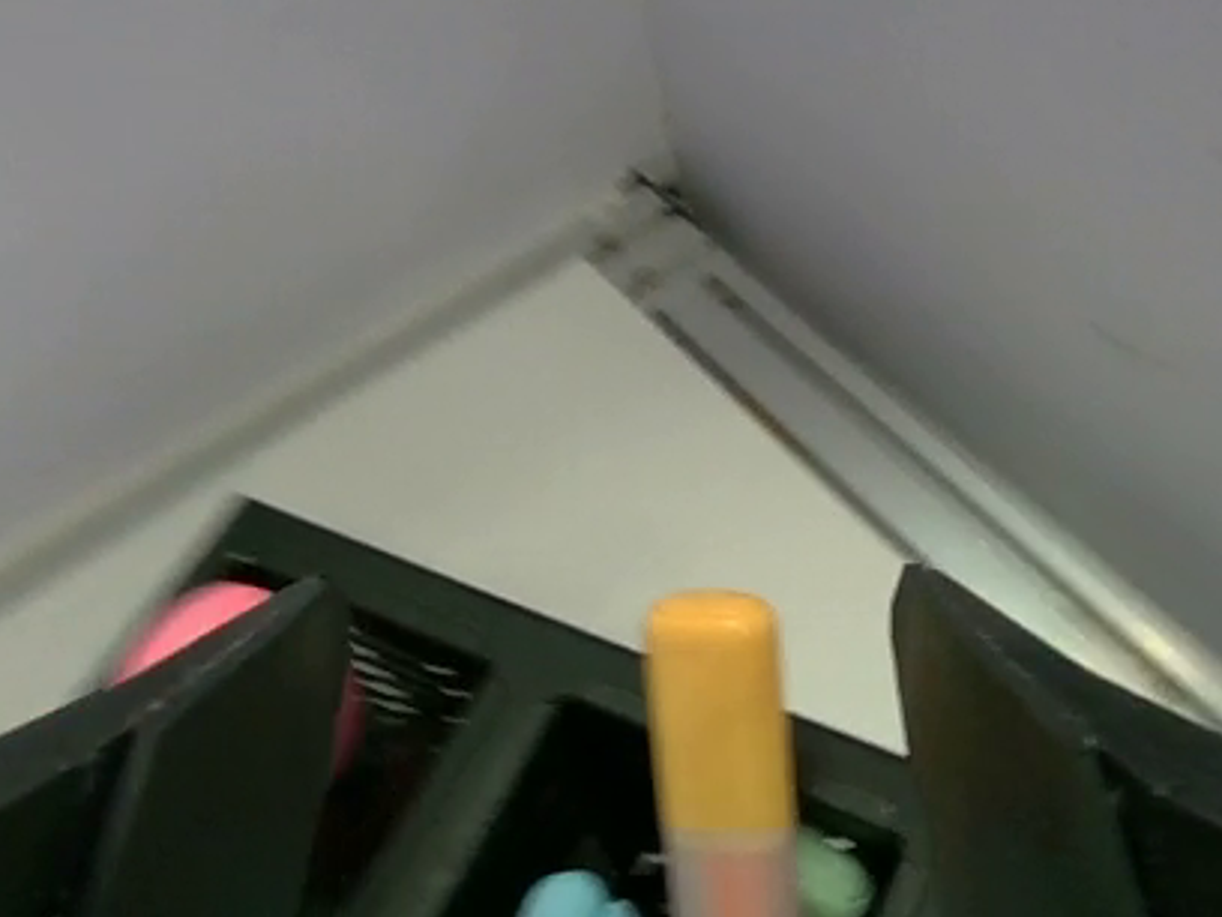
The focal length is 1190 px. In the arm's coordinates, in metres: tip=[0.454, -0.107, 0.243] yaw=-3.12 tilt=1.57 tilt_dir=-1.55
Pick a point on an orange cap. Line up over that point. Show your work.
Orange cap: at (717, 711)
Where the gripper would land: (693, 810)
Gap right in the picture ≈ 0.006 m
Gap up in the picture ≈ 0.012 m
Picture right, in the arm's axes = (cos(yaw), sin(yaw)) = (cos(-3.12), sin(-3.12)) = (-1.000, -0.022)
Picture up, in the arm's axes = (-sin(yaw), cos(yaw)) = (0.022, -1.000)
Move = gap right * picture right + gap up * picture up = 0.006 * (-1.000, -0.022) + 0.012 * (0.022, -1.000) = (-0.006, -0.012) m
Target = tip + move = (0.454, -0.107) + (-0.006, -0.012) = (0.448, -0.119) m
Length of the move = sqrt((-0.006)^2 + (-0.012)^2) = 0.013 m
Lined up to begin with (within 0.02 m)? 0.013 < 0.02, so yes
